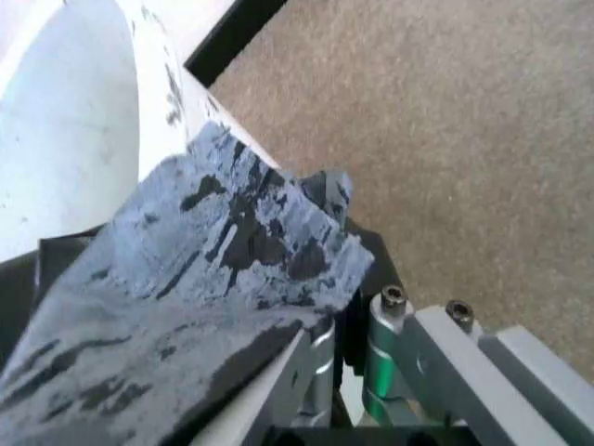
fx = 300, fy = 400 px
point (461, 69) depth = 11.6 in.
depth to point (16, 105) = 7.6 in.
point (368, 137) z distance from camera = 13.2 in.
